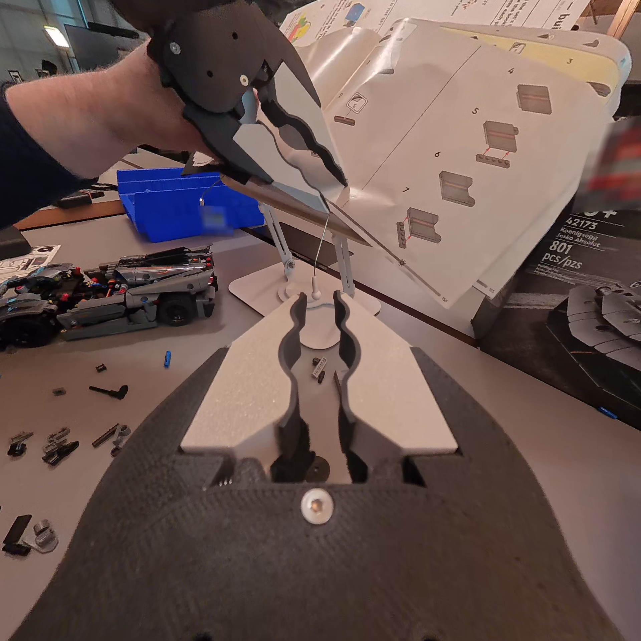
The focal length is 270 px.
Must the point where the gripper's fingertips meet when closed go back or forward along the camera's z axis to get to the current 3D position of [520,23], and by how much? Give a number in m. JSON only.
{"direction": "forward", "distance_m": 0.096}

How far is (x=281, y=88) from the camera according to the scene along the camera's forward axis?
0.669ft

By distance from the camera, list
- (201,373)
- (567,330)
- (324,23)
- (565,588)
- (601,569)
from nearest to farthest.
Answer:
(565,588) → (201,373) → (601,569) → (567,330) → (324,23)

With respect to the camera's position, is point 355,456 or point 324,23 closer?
point 355,456

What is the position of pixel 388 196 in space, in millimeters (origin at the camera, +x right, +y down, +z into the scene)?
(62, -113, 245)

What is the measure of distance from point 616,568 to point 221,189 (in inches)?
29.31

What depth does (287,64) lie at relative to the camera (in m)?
0.20

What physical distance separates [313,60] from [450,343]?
1.305ft

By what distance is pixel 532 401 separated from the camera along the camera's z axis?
315 millimetres

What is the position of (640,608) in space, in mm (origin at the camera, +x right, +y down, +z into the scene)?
(220, 198, 185)

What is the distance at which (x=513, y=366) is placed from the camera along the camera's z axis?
0.36 metres

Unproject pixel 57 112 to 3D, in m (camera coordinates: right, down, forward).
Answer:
(-0.219, -0.174, 0.225)

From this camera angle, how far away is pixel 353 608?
39 millimetres

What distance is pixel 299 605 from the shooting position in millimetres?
39

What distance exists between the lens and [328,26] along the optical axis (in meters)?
0.37

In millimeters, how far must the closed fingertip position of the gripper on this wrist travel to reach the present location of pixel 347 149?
193

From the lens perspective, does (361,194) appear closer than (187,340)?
Yes

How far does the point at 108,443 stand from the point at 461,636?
30.8 centimetres

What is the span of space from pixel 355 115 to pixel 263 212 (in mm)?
183

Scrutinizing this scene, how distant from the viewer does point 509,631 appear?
3.7cm

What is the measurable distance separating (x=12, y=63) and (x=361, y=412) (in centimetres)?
798.0

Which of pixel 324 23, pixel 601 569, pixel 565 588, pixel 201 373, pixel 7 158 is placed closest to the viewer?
pixel 565 588

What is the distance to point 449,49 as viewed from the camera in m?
0.24

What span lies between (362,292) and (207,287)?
251 mm

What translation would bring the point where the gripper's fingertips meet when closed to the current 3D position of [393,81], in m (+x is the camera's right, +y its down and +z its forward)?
(0.069, -0.215, 0.107)

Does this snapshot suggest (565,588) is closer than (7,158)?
Yes

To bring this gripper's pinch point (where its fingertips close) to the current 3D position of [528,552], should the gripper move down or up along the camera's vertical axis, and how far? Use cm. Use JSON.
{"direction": "down", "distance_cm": 5.5}
